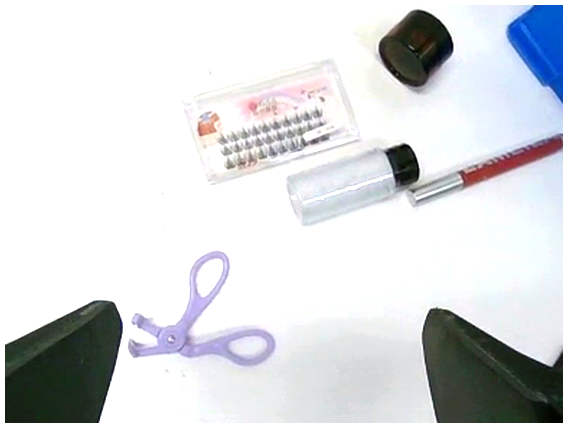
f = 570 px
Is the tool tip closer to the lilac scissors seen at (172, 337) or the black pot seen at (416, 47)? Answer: Out of the lilac scissors seen at (172, 337) and the black pot seen at (416, 47), the TCP is closer to the lilac scissors.
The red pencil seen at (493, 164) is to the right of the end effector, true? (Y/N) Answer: Y
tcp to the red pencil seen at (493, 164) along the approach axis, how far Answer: Only counting the approach direction, the red pencil seen at (493, 164) is forward of the fingertip plane by 24.1 cm.
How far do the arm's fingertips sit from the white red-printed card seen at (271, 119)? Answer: The straight-line distance between the gripper tips and the white red-printed card seen at (271, 119) is 29.3 cm.
